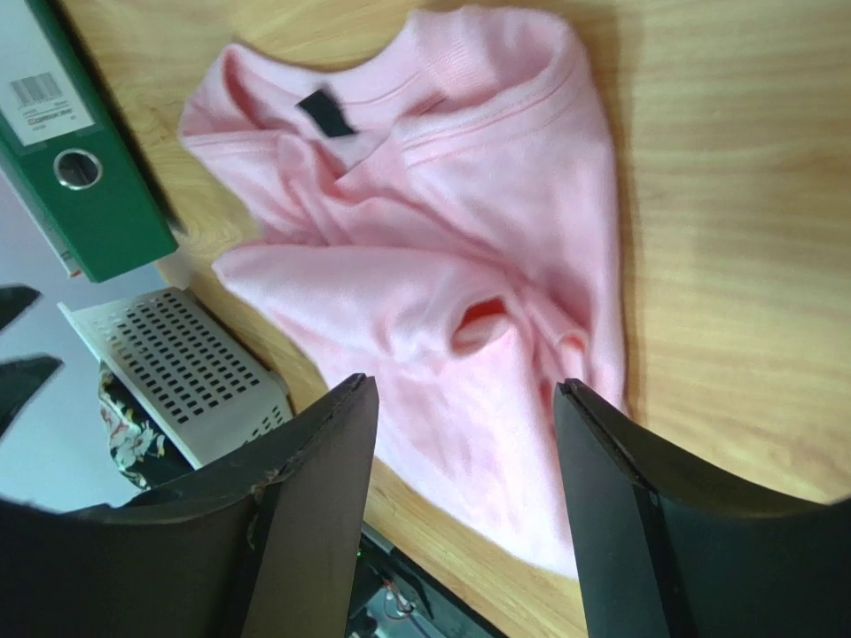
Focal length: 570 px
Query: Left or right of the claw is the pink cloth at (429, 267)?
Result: left
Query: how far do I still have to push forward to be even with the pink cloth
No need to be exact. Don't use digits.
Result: fifty-eight millimetres
